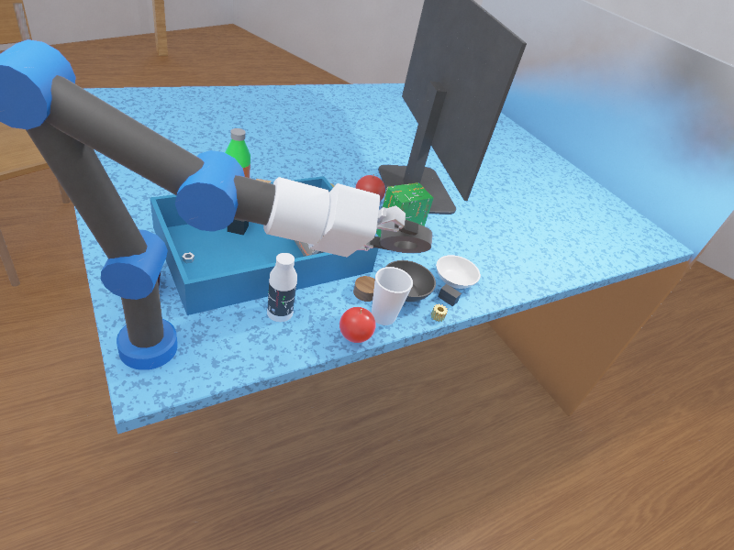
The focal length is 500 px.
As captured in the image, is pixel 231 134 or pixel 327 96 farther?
pixel 327 96

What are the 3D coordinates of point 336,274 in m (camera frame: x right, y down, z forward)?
(-0.061, -0.001, 1.002)

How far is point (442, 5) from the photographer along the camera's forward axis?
1159 millimetres

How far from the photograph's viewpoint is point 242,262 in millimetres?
999

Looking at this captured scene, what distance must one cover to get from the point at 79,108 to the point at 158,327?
350 mm

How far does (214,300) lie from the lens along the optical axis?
88.4 centimetres

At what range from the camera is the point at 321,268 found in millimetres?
968

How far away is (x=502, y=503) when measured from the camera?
5.139 ft

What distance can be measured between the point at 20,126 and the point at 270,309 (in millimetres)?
470

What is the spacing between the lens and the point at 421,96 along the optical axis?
4.215ft

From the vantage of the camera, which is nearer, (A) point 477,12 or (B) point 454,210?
(A) point 477,12

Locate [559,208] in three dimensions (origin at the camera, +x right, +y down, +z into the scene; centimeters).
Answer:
(54.0, -18.7, 140.8)

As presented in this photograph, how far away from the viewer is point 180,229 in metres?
1.038

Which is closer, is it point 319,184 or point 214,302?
point 214,302

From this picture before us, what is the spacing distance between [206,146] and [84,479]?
981 millimetres

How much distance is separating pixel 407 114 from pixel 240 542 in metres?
1.399

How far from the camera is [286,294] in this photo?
862mm
